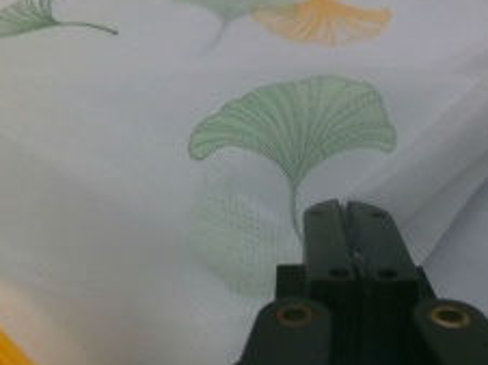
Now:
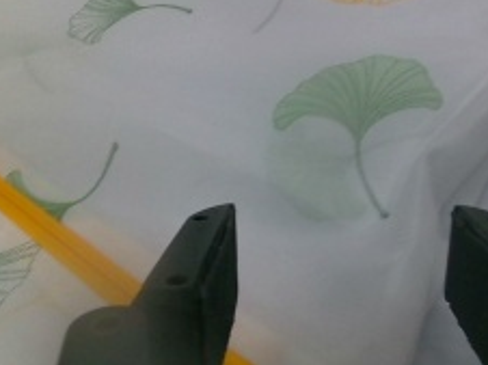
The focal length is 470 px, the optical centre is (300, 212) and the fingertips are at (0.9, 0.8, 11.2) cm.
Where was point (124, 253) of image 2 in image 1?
[12, 317]
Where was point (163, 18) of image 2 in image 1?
[82, 37]
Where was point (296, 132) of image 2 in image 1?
[218, 168]
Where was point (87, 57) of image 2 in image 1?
out of view
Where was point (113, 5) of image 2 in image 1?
[26, 18]
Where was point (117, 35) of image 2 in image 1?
[23, 49]
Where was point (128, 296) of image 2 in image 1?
out of view
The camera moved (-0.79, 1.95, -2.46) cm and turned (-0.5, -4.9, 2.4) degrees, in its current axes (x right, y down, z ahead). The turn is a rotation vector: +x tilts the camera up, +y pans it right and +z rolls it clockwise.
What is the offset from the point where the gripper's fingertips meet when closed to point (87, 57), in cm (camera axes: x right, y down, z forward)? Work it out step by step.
Same point in image 1: out of view, so can't triangulate
Estimated depth ≈ 21.6 cm
Right of the camera = (x - centre x) × depth / focal length = (87 - 300) × 21.6 / 470 = -9.8 cm
Down from the camera = (y - centre y) × depth / focal length = (57 - 212) × 21.6 / 470 = -7.1 cm
Offset = (right, down, depth) - fingertips = (-9.8, -7.1, 21.6) - (0.9, 0.8, 11.2) = (-10.7, -7.9, 10.4) cm
Would closing now pinch that exact spot? no
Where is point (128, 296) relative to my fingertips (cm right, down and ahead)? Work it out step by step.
Same point in image 1: out of view, so can't triangulate
Estimated depth ≈ 13.9 cm
Right of the camera = (x - centre x) × depth / focal length = (128 - 300) × 13.9 / 470 = -5.1 cm
Down from the camera = (y - centre y) × depth / focal length = (296 - 212) × 13.9 / 470 = 2.5 cm
Offset = (right, down, depth) - fingertips = (-5.1, 2.5, 13.9) - (0.9, 0.8, 11.2) = (-6.0, 1.7, 2.7) cm
Would closing now pinch that exact spot? no
